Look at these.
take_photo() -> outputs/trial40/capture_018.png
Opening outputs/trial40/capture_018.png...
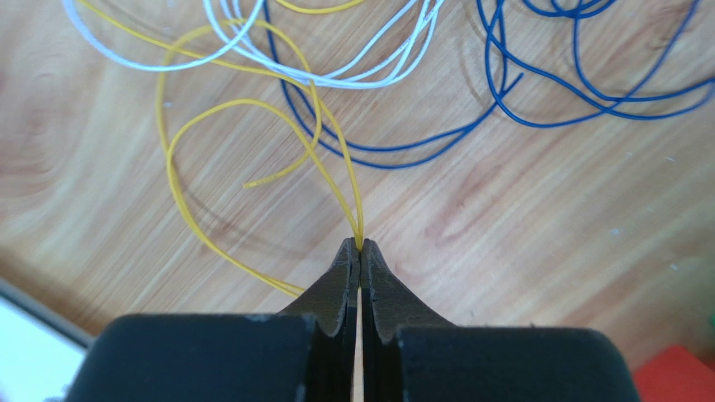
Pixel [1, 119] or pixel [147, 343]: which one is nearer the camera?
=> Pixel [147, 343].
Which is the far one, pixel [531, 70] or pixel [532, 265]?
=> Pixel [532, 265].
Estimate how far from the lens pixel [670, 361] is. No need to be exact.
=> 20 centimetres.
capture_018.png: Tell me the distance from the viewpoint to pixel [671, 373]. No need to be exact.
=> 19 centimetres.
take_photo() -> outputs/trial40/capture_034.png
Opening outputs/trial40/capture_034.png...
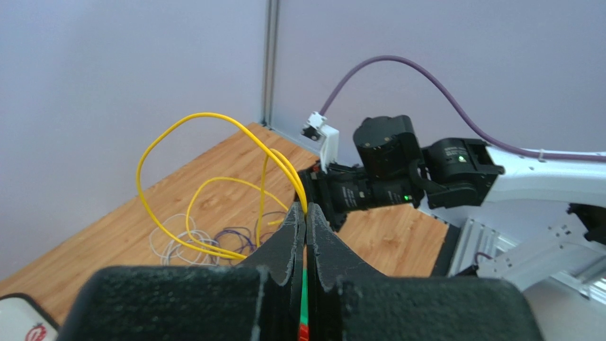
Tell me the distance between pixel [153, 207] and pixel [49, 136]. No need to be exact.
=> 28 centimetres.
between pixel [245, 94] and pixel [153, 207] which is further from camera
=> Pixel [245, 94].
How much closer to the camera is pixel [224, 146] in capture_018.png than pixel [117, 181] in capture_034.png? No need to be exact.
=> 53 centimetres.
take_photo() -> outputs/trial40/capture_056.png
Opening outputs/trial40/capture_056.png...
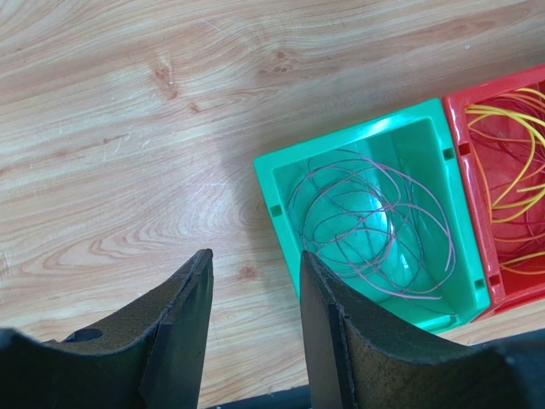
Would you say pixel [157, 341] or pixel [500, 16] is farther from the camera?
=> Pixel [500, 16].
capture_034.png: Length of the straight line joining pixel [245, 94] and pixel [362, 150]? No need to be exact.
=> 70 centimetres.
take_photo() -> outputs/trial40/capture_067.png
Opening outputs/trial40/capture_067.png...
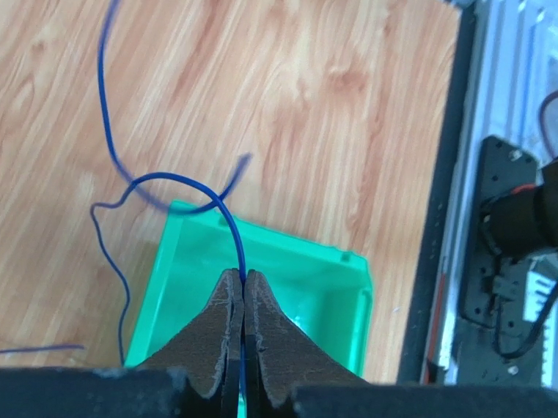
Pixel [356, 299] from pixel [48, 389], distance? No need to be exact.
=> 34 centimetres.
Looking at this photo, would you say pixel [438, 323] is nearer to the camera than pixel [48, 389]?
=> No.
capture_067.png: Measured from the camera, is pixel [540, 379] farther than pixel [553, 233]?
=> Yes.
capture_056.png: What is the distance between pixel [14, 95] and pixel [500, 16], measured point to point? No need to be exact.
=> 38 centimetres.
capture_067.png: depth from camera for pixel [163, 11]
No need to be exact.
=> 41 centimetres.
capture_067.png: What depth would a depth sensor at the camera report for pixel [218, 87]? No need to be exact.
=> 41 centimetres.
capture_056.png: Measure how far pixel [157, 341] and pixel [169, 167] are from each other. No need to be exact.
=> 27 centimetres.
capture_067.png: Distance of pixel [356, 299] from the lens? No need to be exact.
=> 36 centimetres.
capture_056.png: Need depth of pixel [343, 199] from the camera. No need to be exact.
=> 33 centimetres.
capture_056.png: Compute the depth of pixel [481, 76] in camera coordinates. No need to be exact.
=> 32 centimetres.
